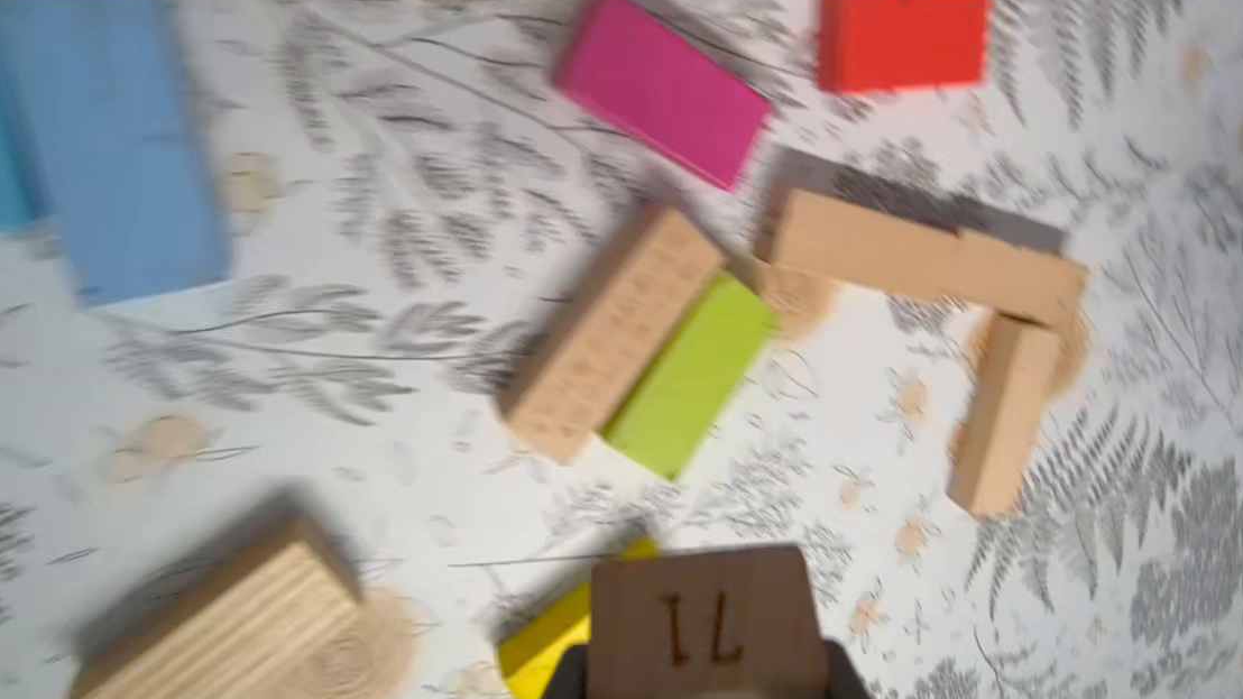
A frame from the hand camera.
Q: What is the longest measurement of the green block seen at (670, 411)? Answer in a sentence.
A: The longest measurement of the green block seen at (670, 411) is around 59 mm.
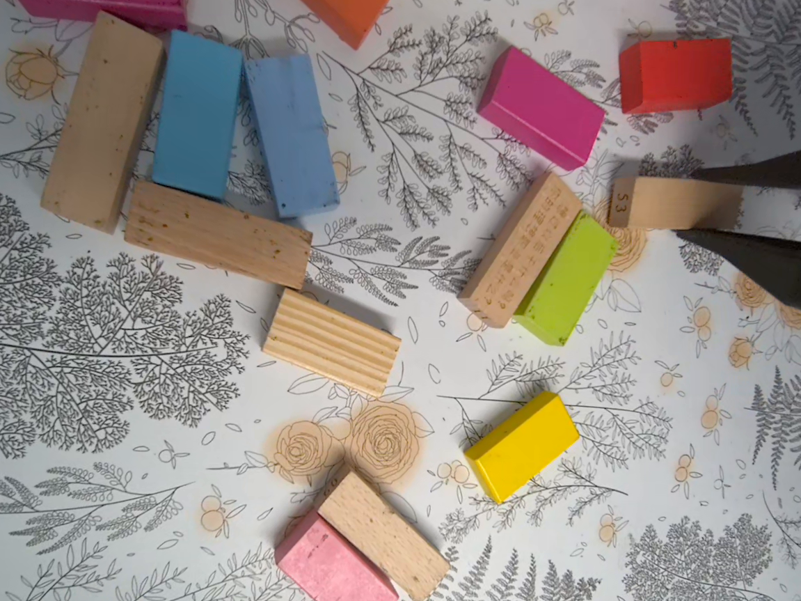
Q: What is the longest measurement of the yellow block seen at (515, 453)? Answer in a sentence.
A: The longest measurement of the yellow block seen at (515, 453) is around 58 mm.
